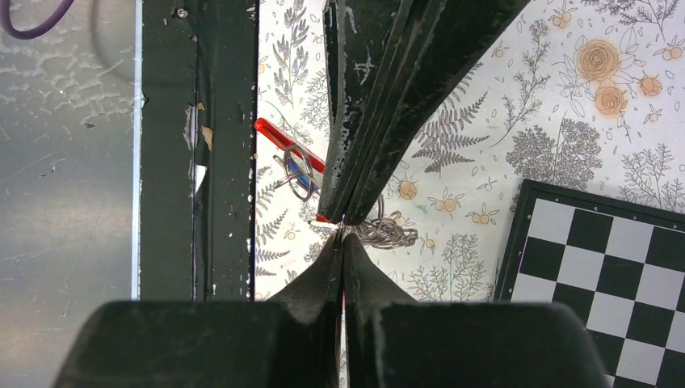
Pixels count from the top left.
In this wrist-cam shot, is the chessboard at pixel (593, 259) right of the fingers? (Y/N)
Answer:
Y
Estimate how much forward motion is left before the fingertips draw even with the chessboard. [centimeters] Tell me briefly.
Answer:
That'd be 8 cm.
